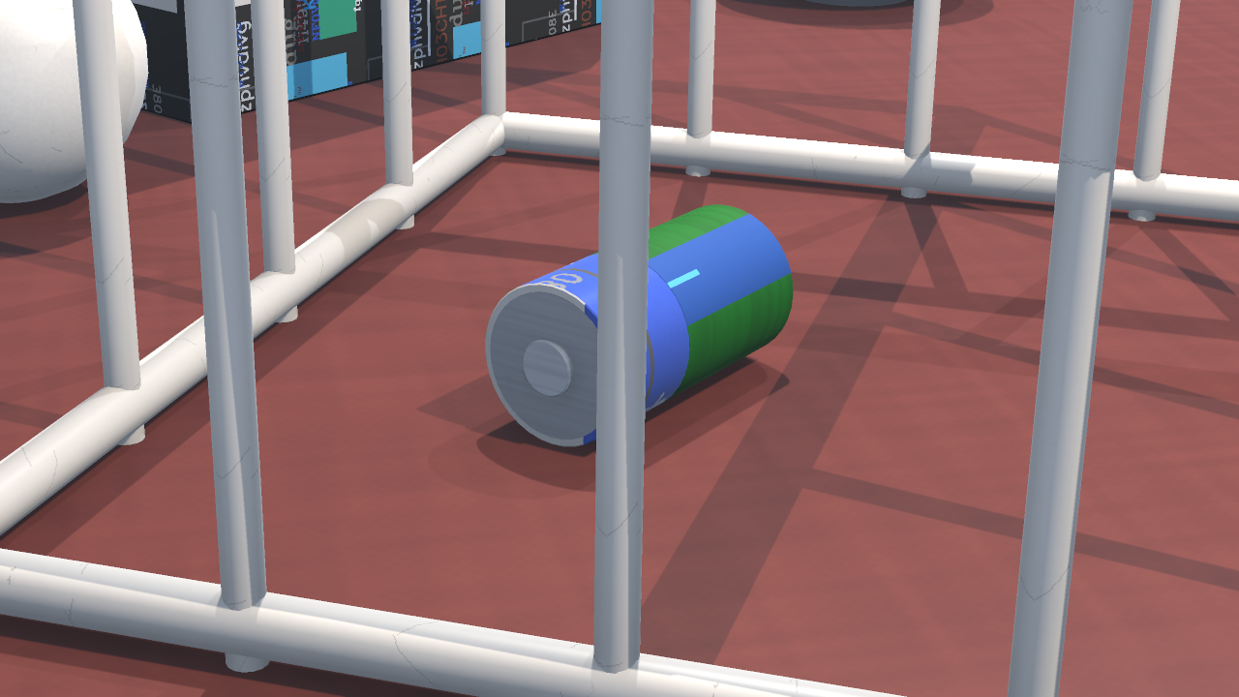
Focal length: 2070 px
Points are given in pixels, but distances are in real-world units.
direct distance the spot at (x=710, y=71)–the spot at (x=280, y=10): 0.124 m
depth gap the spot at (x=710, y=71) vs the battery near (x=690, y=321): 0.123 m
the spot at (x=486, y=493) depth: 0.301 m
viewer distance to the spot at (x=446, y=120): 0.490 m
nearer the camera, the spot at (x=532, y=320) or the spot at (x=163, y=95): the spot at (x=532, y=320)
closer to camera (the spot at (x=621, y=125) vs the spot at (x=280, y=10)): the spot at (x=621, y=125)
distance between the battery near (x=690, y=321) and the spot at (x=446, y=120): 0.185 m
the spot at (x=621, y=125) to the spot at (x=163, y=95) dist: 0.295 m
